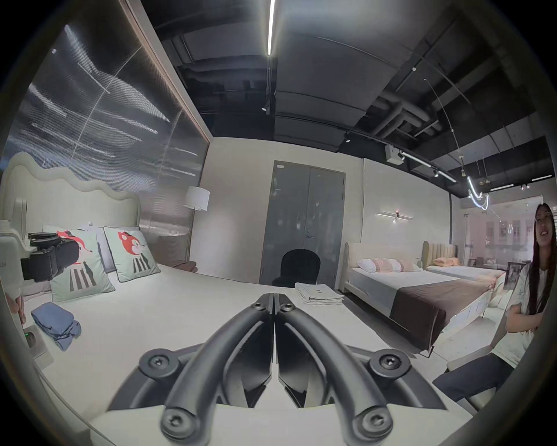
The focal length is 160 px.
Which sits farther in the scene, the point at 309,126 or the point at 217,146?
the point at 217,146

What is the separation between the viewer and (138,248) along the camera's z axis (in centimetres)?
92.8

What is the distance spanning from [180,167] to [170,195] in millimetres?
480

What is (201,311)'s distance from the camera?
692 mm

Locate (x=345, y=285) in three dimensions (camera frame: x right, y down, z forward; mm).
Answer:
(1213, 1129, 2724)

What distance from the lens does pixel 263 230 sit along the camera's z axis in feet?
9.532

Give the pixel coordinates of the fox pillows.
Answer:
(133,255)

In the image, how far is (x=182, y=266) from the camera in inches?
66.02

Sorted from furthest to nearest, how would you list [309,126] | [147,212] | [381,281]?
1. [309,126]
2. [381,281]
3. [147,212]

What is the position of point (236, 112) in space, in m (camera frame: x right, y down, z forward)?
(-0.926, -2.464, 3.054)

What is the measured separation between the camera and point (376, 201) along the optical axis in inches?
120.28

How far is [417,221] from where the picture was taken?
308.1 cm

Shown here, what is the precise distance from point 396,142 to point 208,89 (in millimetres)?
4566

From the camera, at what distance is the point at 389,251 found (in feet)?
9.143

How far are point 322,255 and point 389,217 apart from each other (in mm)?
1748

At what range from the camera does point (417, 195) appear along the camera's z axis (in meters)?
3.140

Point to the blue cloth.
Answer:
(57, 323)

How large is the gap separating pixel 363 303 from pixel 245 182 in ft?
9.480

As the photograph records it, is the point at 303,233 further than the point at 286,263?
Yes
